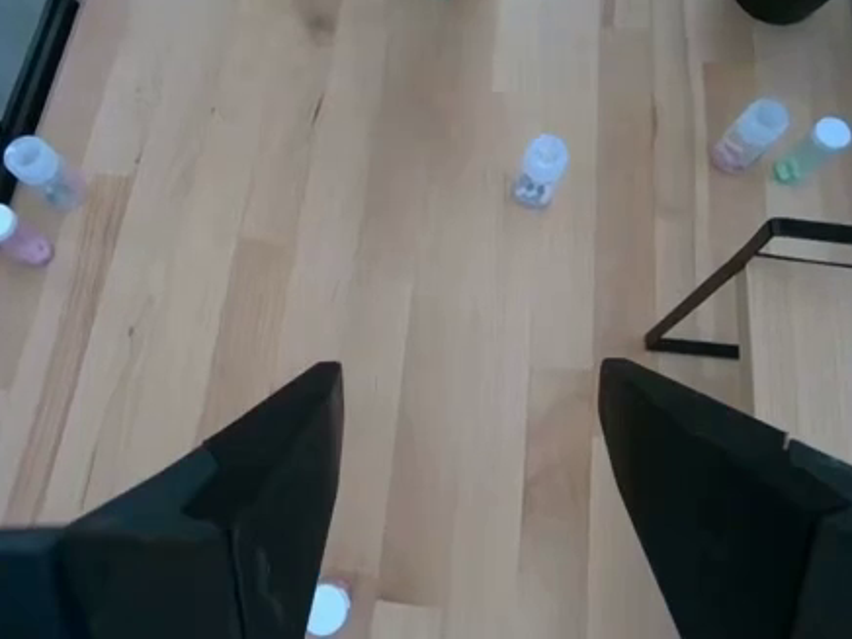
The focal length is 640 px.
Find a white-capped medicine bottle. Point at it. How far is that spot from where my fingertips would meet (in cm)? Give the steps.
Where the fingertips would meet: at (473, 390), depth ≈ 10.9 cm
White-capped medicine bottle: at (759, 127), depth ≈ 48.0 cm
Forward = object depth - fingertip depth = 48.0 - 10.9 = 37.1 cm
Right of the fingertips ≈ 25.5 cm
Down from the fingertips ≈ -13.6 cm
Total distance = √(forward² + right² + down²) = √(37.1² + 25.5² + (-13.6)²) = 47.0 cm
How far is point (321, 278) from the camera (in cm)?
49.1
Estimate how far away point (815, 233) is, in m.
0.314
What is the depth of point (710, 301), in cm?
49.3
